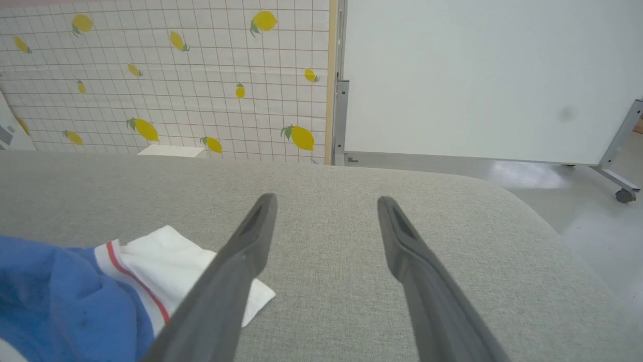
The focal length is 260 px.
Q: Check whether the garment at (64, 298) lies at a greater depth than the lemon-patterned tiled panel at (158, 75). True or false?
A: false
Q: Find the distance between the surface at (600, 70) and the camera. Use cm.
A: Looks like 86.3 centimetres.
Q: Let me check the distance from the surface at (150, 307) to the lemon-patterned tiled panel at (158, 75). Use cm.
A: Close to 88.3 centimetres.
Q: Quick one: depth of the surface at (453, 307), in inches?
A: I'd estimate 2.4 inches.
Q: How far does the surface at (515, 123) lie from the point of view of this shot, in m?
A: I'd estimate 0.993 metres.
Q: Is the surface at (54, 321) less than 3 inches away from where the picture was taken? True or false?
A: false
